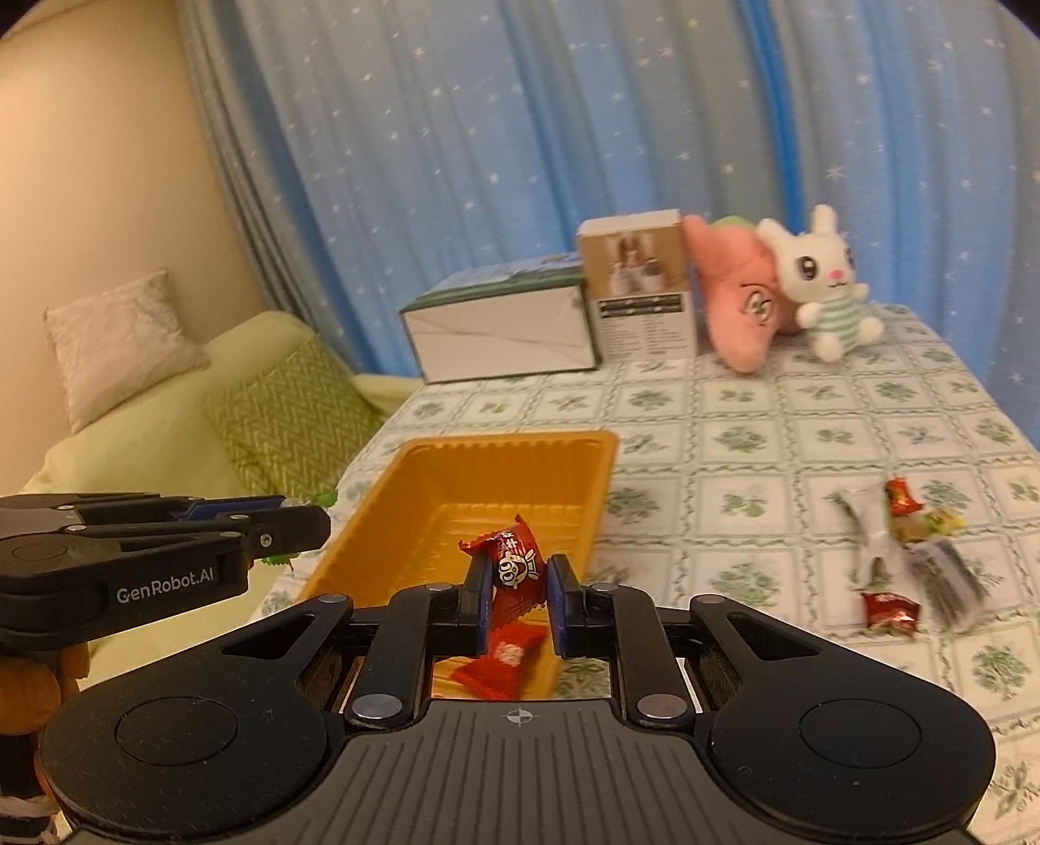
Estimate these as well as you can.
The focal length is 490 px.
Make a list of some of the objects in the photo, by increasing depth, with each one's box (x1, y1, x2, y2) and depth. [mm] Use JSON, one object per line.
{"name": "yellow candy", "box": [890, 514, 933, 543], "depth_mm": 286}
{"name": "white rabbit plush toy", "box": [757, 205, 883, 362], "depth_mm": 470}
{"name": "orange plastic tray", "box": [301, 431, 618, 700], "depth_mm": 490}
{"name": "pink plush toy", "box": [682, 215, 801, 374], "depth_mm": 545}
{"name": "brown cardboard box", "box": [577, 210, 697, 361], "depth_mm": 585}
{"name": "white green box", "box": [400, 254, 598, 384], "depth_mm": 635}
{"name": "green sofa", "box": [23, 311, 421, 684], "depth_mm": 1038}
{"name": "green pillow", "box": [202, 337, 382, 499], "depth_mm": 1193}
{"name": "blue curtain", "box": [179, 0, 378, 371], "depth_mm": 1244}

